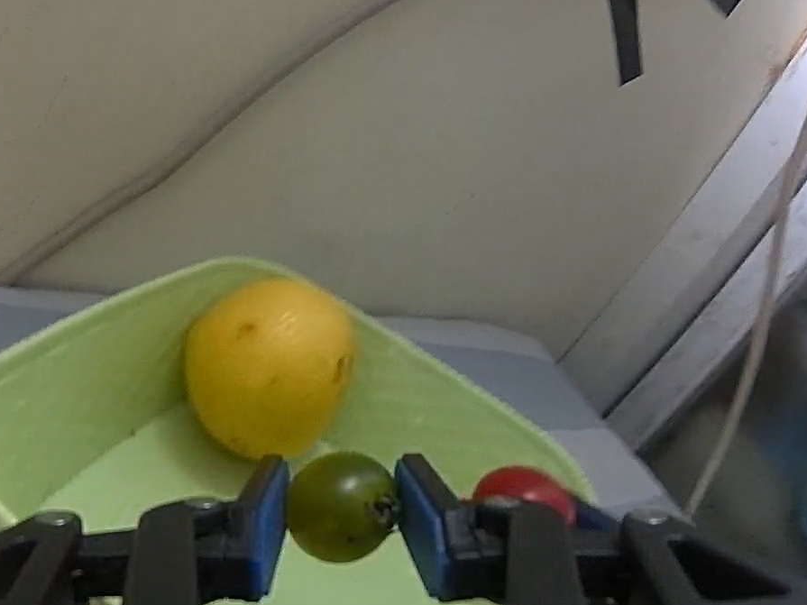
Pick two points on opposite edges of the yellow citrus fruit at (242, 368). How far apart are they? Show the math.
Actual span ≈ 5.7 cm
Edge pixels: (182, 368), (353, 368)
Span in pixels = 353 - 182 = 171 px
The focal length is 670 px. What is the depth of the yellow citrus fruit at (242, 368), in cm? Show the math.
Depth = focal length * actual span / span in pixels = 670 * 5.7 / 171 = 22.3 cm
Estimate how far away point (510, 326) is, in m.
0.457
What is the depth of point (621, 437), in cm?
52.3
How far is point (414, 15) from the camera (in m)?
0.258
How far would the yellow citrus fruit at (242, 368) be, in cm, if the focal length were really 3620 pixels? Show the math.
Depth = focal length * actual span / span in pixels = 3620 * 5.7 / 171 = 120.7 cm
